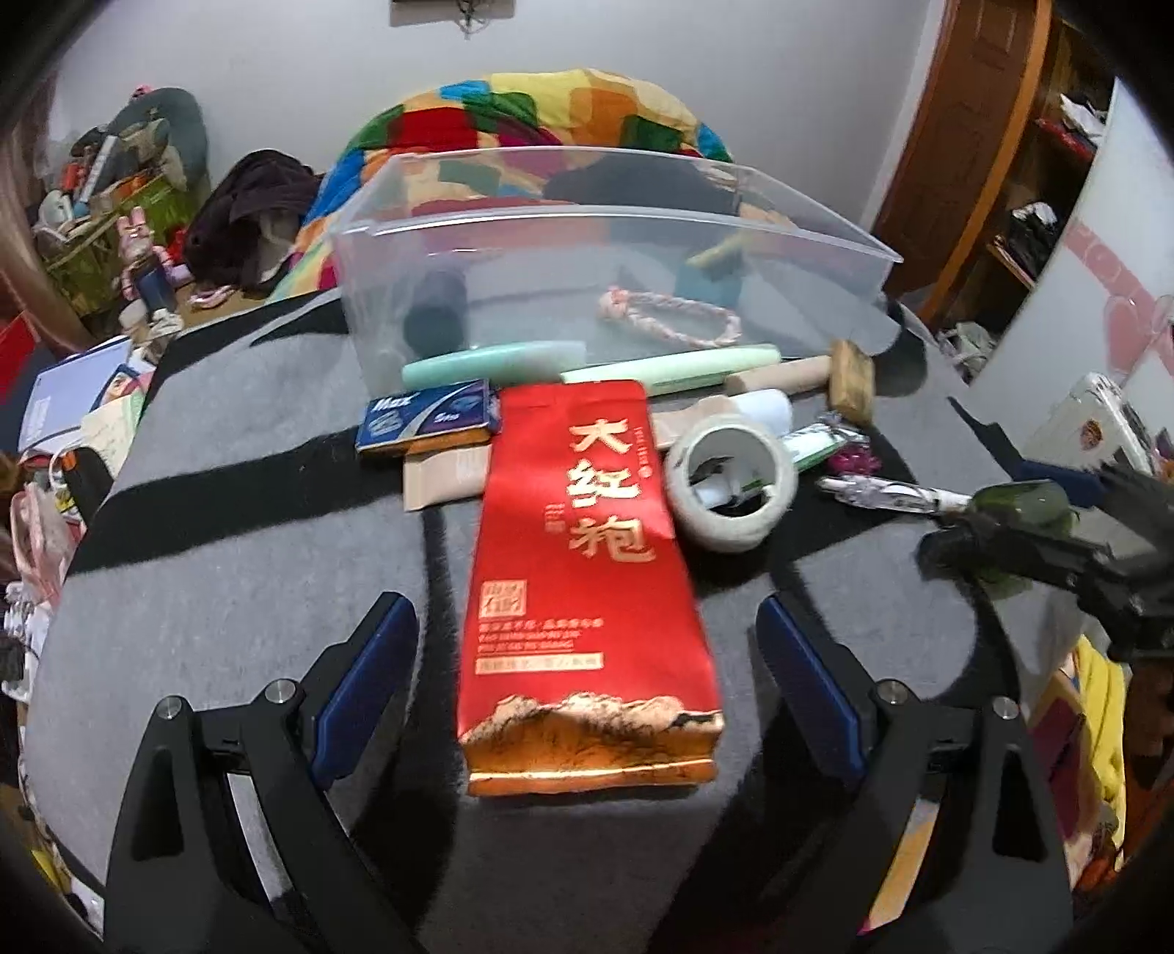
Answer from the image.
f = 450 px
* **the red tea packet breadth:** 5 centimetres
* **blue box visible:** 1
